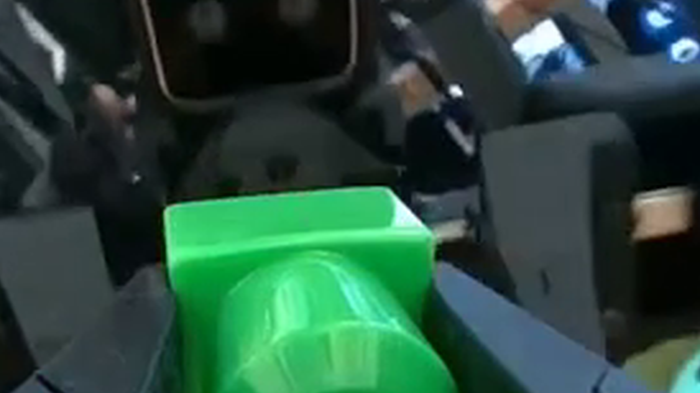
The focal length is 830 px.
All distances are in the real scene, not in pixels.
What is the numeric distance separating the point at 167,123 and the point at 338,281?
9.6cm

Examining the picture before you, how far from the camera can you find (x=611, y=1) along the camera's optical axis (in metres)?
2.245

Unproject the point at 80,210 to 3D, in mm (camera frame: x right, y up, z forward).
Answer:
(-51, -3, 152)

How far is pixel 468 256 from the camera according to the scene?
172mm

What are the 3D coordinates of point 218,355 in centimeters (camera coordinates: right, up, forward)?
(-1.4, -1.7, 8.9)

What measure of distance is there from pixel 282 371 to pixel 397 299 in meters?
0.023

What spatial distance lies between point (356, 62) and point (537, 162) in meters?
0.044

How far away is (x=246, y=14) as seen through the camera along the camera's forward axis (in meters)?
0.165

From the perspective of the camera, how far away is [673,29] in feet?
7.464

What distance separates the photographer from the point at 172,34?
164 mm

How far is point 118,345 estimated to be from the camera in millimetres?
80

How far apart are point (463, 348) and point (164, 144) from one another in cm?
10.4

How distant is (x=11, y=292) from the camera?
14.4 cm

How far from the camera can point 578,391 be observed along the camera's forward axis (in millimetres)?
75

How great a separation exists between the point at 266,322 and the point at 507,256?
0.258ft

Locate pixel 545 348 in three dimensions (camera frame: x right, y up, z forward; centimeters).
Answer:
(1.8, -1.5, 8.4)

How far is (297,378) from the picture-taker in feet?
0.255
